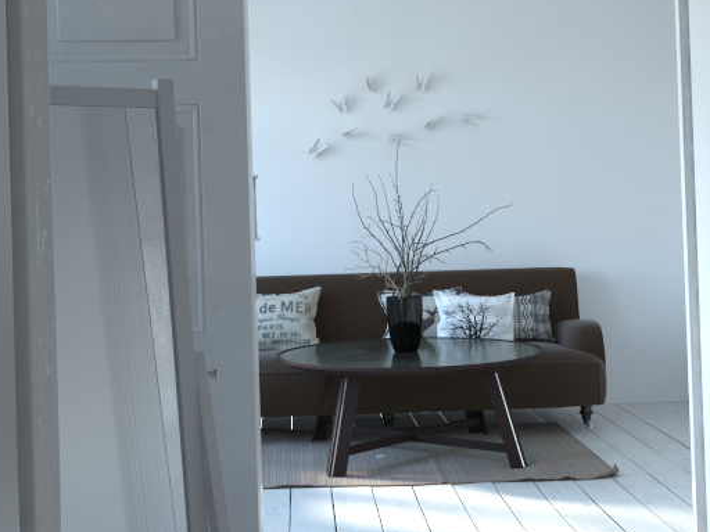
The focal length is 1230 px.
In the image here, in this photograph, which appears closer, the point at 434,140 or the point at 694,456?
the point at 694,456

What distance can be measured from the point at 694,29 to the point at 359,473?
284 cm

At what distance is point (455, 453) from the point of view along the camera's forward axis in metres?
6.05

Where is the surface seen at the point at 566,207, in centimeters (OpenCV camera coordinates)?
(126, -35, 738)

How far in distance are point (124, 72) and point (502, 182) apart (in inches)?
175

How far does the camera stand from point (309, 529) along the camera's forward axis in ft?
15.4

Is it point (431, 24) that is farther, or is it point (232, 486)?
point (431, 24)

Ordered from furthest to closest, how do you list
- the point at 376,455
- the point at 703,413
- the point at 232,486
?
the point at 376,455 → the point at 703,413 → the point at 232,486

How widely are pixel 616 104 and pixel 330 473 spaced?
3.10 metres

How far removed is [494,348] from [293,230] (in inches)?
67.3

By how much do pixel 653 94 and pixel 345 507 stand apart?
359 centimetres

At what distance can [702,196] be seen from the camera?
139 inches

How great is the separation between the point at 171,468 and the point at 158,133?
71 cm

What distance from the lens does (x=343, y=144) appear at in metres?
7.30

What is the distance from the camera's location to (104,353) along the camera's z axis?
99.4 inches

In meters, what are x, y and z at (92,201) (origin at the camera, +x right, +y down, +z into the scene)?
(-0.55, -0.13, 2.53)

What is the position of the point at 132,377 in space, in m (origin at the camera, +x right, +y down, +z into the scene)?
(-0.46, 0.23, 2.56)

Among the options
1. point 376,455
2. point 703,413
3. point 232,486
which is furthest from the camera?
point 376,455

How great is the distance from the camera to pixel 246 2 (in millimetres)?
3555

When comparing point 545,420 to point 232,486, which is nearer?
point 232,486

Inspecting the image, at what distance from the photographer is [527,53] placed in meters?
7.33

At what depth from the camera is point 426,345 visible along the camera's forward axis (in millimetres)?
6321

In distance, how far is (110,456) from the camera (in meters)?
2.52
